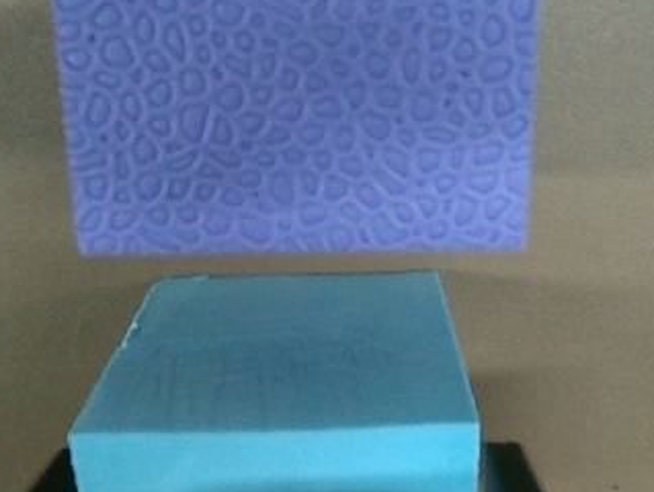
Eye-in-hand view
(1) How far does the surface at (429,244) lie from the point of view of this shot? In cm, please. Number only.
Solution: 10.5
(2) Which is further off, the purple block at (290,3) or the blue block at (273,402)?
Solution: blue block
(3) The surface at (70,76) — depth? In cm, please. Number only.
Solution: 9.7
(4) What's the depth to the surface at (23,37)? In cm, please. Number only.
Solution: 15.3
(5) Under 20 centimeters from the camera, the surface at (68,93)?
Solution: Yes
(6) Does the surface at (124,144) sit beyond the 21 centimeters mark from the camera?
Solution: No
